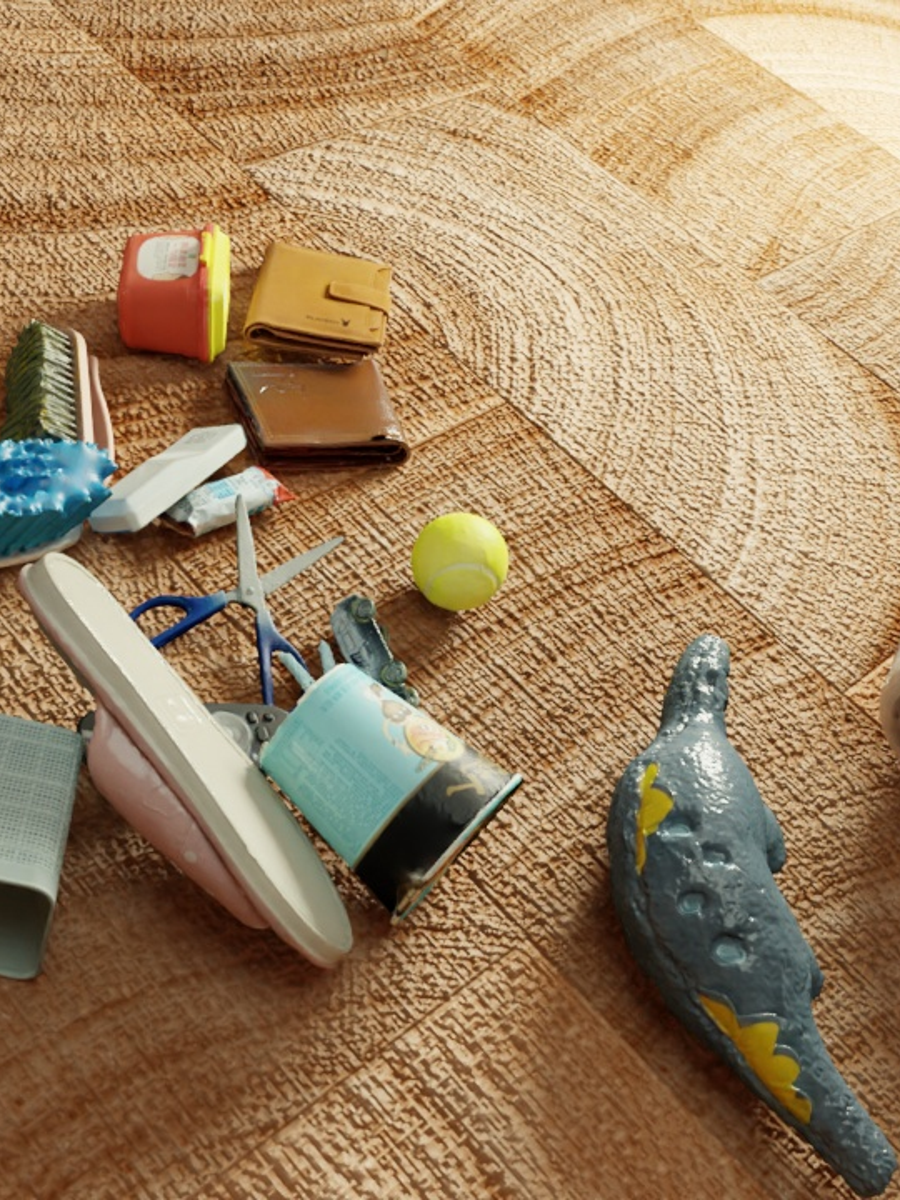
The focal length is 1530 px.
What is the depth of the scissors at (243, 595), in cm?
98.1
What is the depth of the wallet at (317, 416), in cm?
112.1
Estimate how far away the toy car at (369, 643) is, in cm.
97.2
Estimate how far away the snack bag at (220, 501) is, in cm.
104.4
